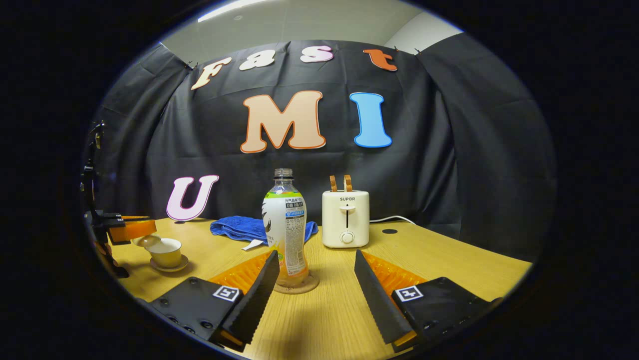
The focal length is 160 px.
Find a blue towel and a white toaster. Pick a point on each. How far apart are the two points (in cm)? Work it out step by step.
Blue towel: pixel (242, 228), depth ≈ 51.5 cm
White toaster: pixel (345, 204), depth ≈ 43.1 cm
Difference in the image plane ≈ 36.7 cm
Depth difference = 51.5 - 43.1 = 8.4 cm
Distance = √(difference in the image plane² + depth difference²) = √(36.7² + 8.4²) = 37.6 cm
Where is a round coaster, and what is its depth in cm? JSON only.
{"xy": [309, 284], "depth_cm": 22.8}
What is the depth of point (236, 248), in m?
0.398
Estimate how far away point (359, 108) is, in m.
0.670
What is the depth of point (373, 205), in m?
0.699
